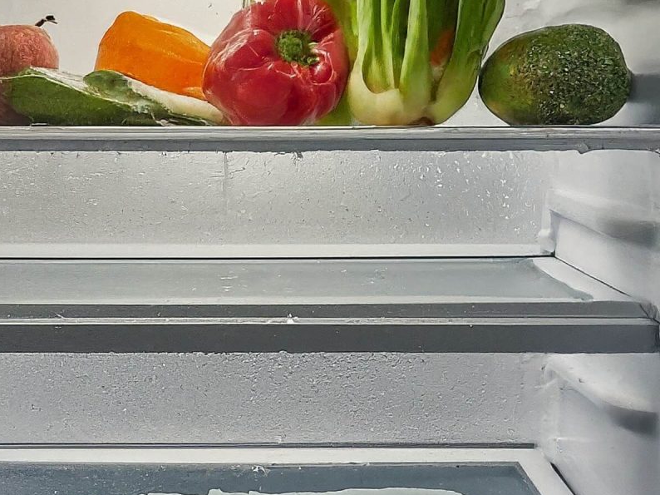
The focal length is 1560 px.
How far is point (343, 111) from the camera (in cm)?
101.7
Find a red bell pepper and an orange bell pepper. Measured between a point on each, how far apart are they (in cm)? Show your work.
Red bell pepper: at (278, 63), depth ≈ 96.4 cm
Orange bell pepper: at (155, 54), depth ≈ 104.9 cm
Gap across the image ≈ 8.4 cm
Depth gap = 104.9 − 96.4 = 8.5 cm
Total distance = √(gap across the image² + depth gap²) = √(8.4² + 8.5²) = 12.0 cm
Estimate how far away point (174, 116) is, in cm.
98.9
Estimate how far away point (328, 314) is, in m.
0.95
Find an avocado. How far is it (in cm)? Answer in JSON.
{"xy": [556, 78], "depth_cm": 93.8}
